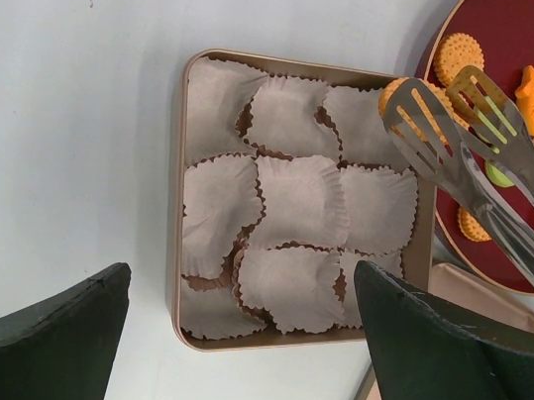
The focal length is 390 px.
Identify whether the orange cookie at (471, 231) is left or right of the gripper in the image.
Right, no doubt.
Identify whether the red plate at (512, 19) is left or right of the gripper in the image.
Right, no doubt.
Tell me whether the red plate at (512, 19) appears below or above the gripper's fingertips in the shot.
In the shot, the red plate at (512, 19) is above the gripper's fingertips.
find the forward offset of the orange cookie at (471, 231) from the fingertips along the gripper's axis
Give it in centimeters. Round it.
13 cm in the pointing direction.
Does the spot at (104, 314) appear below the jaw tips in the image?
Yes.
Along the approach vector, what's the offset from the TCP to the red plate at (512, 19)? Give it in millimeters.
It's 285 mm.
